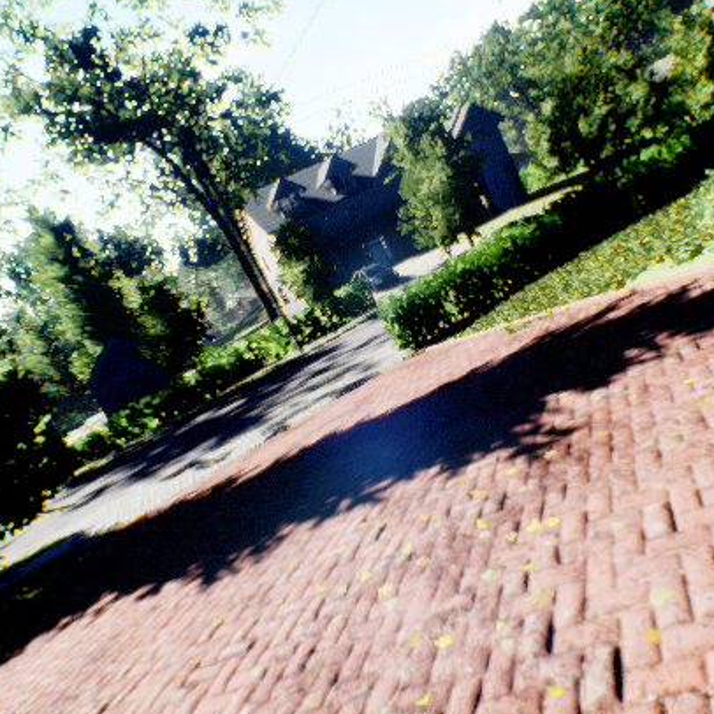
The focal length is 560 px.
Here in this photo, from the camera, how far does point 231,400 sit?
25.9 metres

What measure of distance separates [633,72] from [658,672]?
42.1m

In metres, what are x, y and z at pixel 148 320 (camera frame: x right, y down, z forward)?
(-9.41, -1.67, 25.90)

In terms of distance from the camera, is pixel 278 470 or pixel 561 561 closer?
pixel 561 561

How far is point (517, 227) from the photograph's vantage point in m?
17.3

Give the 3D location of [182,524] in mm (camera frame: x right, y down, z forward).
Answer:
(-3002, 2883, 9896)

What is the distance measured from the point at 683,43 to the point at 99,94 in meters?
26.7

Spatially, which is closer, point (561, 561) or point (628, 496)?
point (561, 561)

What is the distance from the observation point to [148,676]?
4.65 metres

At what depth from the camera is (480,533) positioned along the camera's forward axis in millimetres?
4004

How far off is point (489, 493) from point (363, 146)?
175 ft

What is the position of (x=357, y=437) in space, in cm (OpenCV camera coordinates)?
(2, 125, 888)

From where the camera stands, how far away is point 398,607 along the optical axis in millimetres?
3701

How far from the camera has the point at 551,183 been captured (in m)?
53.7

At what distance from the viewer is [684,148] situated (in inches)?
764

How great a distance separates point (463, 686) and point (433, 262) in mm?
37007

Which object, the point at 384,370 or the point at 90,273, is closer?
the point at 384,370

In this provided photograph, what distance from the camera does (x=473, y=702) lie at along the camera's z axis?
2.67 meters

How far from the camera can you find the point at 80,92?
27.4 meters

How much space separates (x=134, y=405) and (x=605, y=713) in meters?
29.8

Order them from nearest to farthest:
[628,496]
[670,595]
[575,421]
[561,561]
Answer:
1. [670,595]
2. [561,561]
3. [628,496]
4. [575,421]

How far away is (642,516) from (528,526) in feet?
2.49

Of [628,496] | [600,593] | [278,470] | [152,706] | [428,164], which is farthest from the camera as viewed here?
[428,164]
